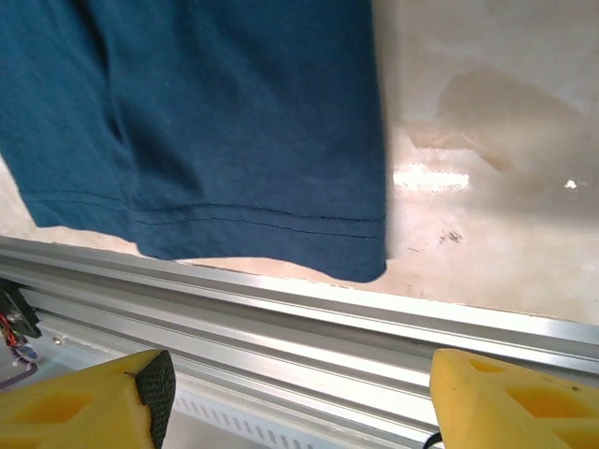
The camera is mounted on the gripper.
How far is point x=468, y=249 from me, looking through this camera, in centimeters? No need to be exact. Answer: Its depth is about 13 centimeters.
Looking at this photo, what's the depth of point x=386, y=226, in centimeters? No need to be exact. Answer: The depth is 14 centimeters.
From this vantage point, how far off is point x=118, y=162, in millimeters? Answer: It's 178 millimeters away.
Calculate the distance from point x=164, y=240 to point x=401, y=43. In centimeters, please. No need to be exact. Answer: Roughly 13 centimeters.
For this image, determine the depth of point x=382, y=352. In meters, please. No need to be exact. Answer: The depth is 0.18 meters.
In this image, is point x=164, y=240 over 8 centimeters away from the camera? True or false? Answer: true
